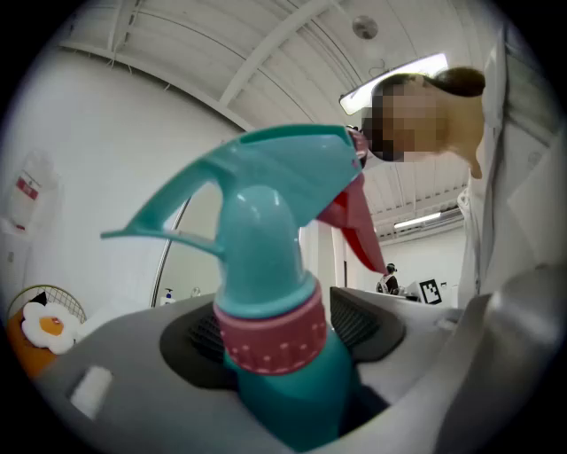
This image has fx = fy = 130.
Query: Give me the depth of pixel (399, 277). In meters, please. Digits only.
Result: 2.97
Query: Report the depth value at pixel (320, 119). In meters, please. Digits only.
Result: 1.35
Query: Give the depth of pixel (407, 189) relative to the camera. In meters, please. Digits only.
Result: 2.06
Query: Pixel (198, 202) or pixel (262, 124), which one's closer?
Result: pixel (198, 202)
Query: How far does the camera sit from pixel (198, 218), in meters? Digits only.
Result: 1.07
